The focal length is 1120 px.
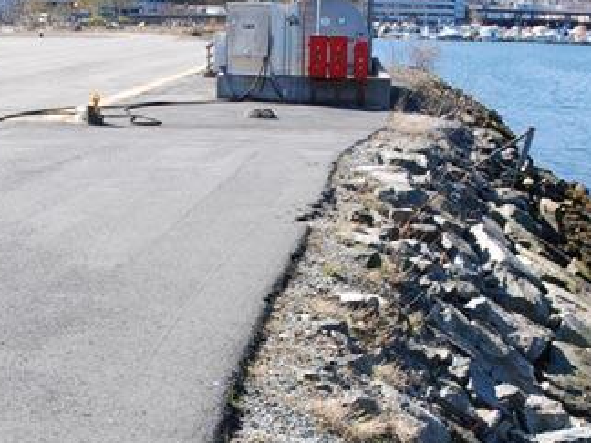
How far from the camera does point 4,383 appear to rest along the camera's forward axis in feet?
18.6

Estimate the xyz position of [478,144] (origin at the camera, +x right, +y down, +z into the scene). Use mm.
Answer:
(3460, -1454, 21353)

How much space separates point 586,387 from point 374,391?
3.61m

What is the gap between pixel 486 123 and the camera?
26750 mm

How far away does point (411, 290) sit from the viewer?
8593mm

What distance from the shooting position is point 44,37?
68921 millimetres

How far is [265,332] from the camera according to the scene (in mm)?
6854

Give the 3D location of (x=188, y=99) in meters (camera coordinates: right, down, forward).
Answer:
(-2.18, -2.49, 22.68)

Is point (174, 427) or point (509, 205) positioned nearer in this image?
point (174, 427)

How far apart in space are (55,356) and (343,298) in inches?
91.0

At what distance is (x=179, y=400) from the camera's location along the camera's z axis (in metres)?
5.58

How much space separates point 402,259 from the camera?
9.31m

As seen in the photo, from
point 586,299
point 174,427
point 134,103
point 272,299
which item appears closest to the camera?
point 174,427

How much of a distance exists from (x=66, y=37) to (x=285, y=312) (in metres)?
65.4

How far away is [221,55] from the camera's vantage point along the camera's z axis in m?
23.7

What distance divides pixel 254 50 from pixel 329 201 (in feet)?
38.9

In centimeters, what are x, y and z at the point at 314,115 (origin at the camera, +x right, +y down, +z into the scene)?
(34, -192, 2026)

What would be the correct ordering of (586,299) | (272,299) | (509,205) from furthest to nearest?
(509,205)
(586,299)
(272,299)

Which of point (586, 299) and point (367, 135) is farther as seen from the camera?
point (367, 135)

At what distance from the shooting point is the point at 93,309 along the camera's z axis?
710 centimetres

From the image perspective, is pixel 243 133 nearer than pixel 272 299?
No

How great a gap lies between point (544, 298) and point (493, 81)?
53.6m

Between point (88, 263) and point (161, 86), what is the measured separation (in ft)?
61.4
